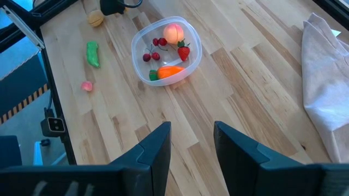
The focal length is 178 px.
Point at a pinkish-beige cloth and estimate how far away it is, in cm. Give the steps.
Location: (326, 81)
Edge pixels: (325, 20), (325, 147)
Size in pixels = 147 - 20 = 127 px
True size ≈ 27.5 cm
Distance = focal length × true size / size in pixels = 178 × 27.5 / 127 = 38.5 cm
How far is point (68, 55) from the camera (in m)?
0.58
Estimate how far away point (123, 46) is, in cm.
53.8
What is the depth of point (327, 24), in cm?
38.6
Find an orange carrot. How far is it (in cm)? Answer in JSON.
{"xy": [170, 71], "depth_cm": 44.1}
